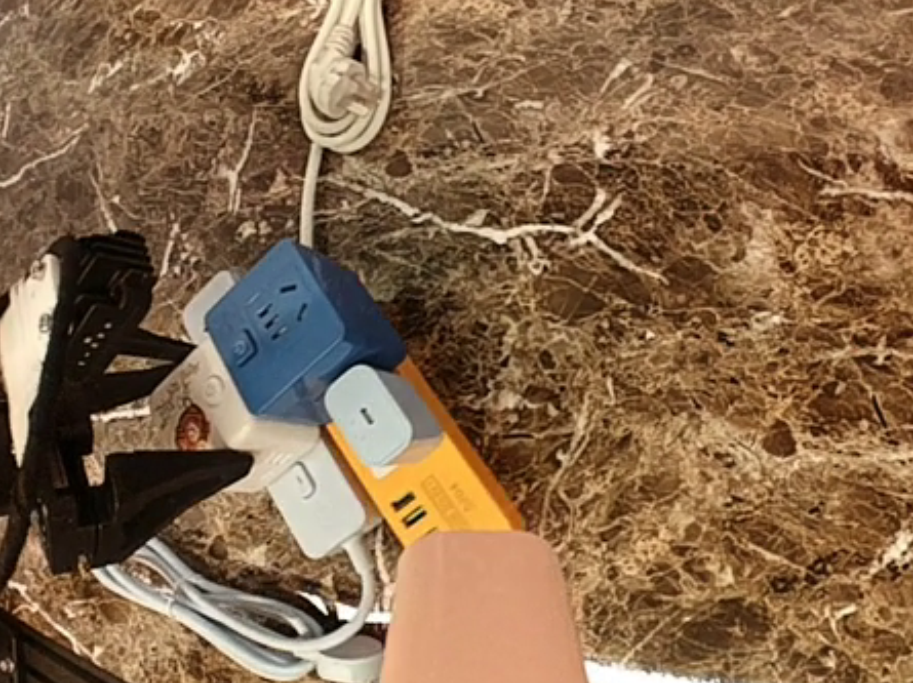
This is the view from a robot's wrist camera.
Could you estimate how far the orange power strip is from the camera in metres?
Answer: It's about 0.310 m away.
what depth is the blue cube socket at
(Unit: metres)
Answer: Maybe 0.291 m.
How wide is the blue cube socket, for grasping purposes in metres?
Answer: I'd say 0.071 m.
